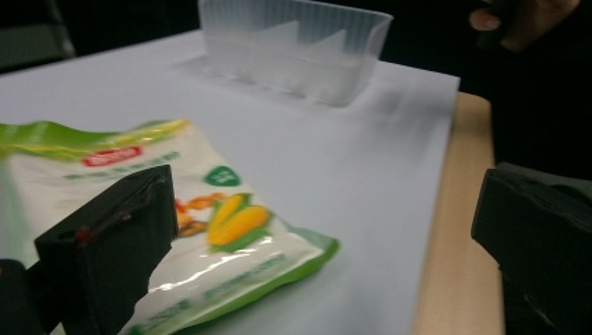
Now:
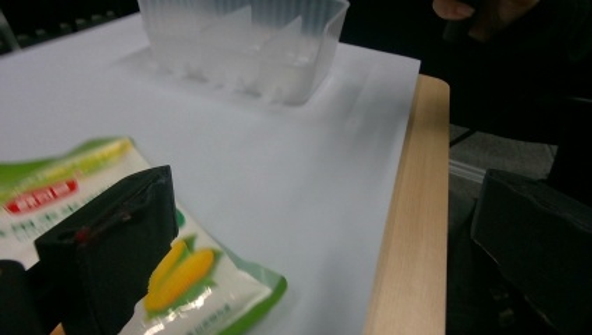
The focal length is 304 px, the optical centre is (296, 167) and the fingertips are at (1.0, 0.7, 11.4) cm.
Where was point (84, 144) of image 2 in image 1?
[147, 123]
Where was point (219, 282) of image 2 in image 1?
[274, 235]
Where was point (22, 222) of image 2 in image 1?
[95, 172]
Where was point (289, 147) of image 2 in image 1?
[334, 139]
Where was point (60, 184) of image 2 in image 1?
[128, 149]
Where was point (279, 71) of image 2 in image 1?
[325, 73]
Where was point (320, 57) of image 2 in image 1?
[363, 65]
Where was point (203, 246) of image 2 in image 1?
[258, 203]
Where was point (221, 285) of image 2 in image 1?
[275, 238]
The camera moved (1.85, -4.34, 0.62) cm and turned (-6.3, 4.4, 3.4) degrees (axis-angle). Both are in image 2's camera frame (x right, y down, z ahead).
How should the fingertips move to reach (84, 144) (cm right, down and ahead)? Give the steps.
Match in image 1: (147, 123)
Lens distortion: small
Without the rotation = (147, 123) rotated by (6.3, -4.4, -3.4) degrees = (110, 96)
Shift in y = 96 − 144 = -48 px
Pixels from centre = 96 − 167 = -71 px
Depth = (focal length × move down − pixels from centre × move ahead) ÷ shift = (304 × (-4.34) − (-71) × 0.62) ÷ (-48) = (-1319.36 − (-44.02)) ÷ (-48) = -1275.34 ÷ (-48) = 26.6 cm
Right of the camera ≈ -18.7 cm
Down from the camera ≈ -2.1 cm
Offset = (right, down, depth) − fingertips = (-18.7, -2.1, 26.6) − (1.0, 0.7, 11.4) = (-19.7, -2.8, 15.2) cm
Would closing now pinch that exact spot? no
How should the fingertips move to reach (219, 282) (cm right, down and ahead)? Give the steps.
Match in image 1: (274, 235)
Lens distortion: small
Without the rotation = (274, 235) rotated by (6.3, -4.4, -3.4) degrees = (254, 203)
Shift in y = 203 − 282 = -79 px
Pixels from centre = 203 − 167 = 36 px
Depth = (focal length × move down − pixels from centre × move ahead) ÷ shift = (304 × (-4.34) − 36 × 0.62) ÷ (-79) = (-1319.36 − 22.32) ÷ (-79) = -1341.68 ÷ (-79) = 17.0 cm
Right of the camera = (x − centre x) × depth ÷ focal length = (219 − 296) × 17.0 ÷ 304 = -4.3 cm
Down from the camera = (y − centre y) × depth ÷ focal length = (282 − 167) × 17.0 ÷ 304 = 6.4 cm
Offset = (right, down, depth) − fingertips = (-4.3, 6.4, 17.0) − (1.0, 0.7, 11.4) = (-5.3, 5.7, 5.6) cm
Would closing now pinch that exact spot? no
